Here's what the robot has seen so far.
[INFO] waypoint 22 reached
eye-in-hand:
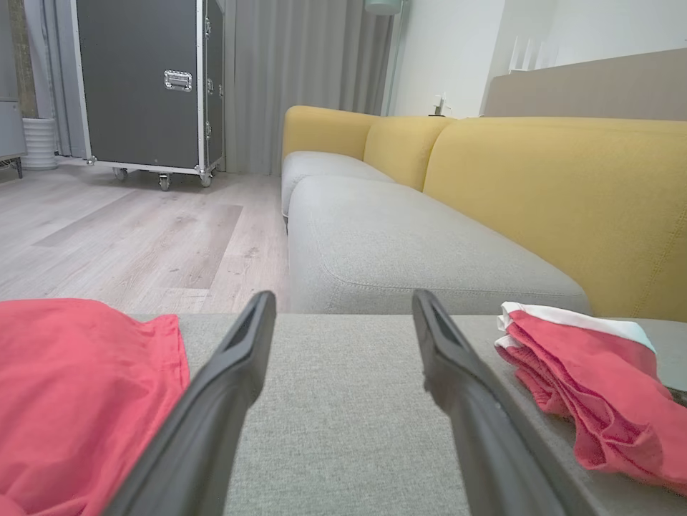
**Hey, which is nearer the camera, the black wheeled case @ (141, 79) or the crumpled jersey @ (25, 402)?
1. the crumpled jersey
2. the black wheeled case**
1

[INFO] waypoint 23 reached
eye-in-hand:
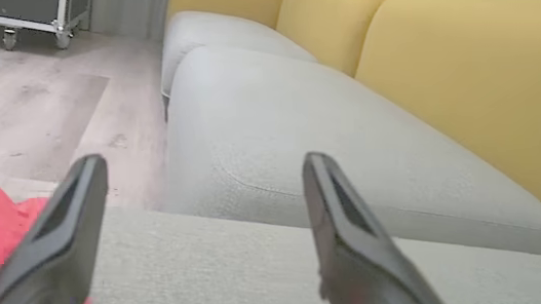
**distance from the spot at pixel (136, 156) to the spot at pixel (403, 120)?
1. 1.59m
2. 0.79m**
2

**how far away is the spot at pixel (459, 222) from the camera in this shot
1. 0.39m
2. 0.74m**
2

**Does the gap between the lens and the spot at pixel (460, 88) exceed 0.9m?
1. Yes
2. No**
1

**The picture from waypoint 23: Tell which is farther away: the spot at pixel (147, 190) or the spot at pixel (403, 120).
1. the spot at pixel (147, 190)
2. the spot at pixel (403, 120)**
1

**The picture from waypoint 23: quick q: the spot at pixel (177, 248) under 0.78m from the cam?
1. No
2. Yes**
2

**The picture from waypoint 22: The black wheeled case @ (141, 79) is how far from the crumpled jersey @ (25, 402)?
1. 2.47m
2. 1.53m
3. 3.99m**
1

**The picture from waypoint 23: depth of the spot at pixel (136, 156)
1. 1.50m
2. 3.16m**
1

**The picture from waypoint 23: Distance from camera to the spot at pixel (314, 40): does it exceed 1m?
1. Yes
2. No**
1

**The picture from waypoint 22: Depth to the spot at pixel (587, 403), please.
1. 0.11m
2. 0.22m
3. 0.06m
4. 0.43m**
2

